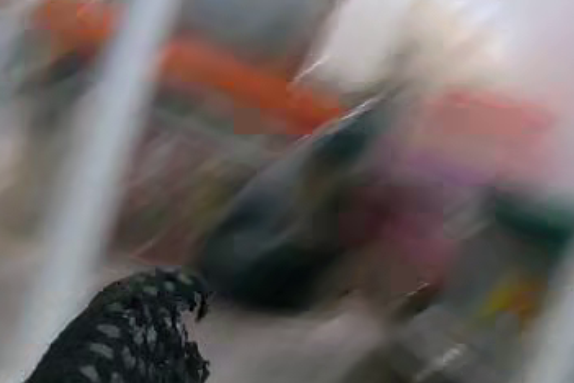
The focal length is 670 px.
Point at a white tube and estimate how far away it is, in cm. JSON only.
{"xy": [85, 200], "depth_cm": 42.3}
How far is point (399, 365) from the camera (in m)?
0.966
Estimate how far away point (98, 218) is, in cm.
42.9
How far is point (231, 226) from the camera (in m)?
0.815
